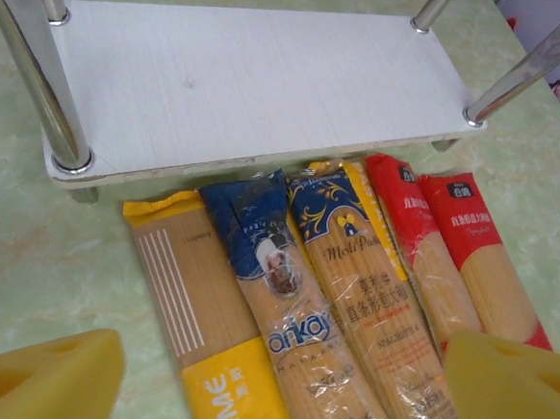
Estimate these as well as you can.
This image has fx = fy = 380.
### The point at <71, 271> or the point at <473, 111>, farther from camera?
The point at <473, 111>

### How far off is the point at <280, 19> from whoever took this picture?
17.6 inches

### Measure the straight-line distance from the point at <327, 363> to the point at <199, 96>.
10.6 inches

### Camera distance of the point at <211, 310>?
12.8 inches

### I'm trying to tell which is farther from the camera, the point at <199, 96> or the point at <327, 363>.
The point at <199, 96>

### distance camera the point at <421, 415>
12.3 inches

